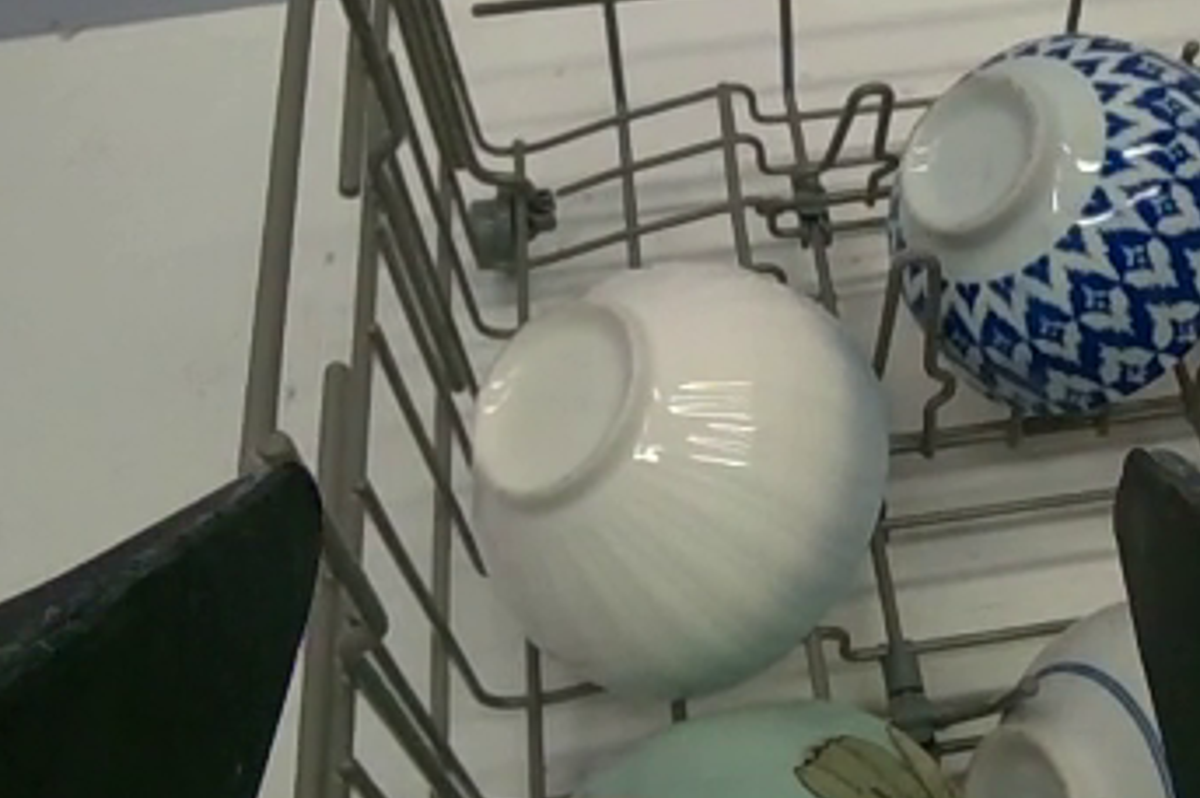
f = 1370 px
Would the robot find the white ribbed bowl at (x=676, y=470) too wide for its fingers, which open to 180 mm? -> No.
In the wrist camera image, does the blue-patterned bowl at (x=1096, y=215) need to be moved right or left to be at the white ribbed bowl at (x=676, y=470)? -> Left.
To bring the white ribbed bowl at (x=676, y=470) over to the blue-patterned bowl at (x=1096, y=215), does the robot need to move it down or up in the image? -> Up.
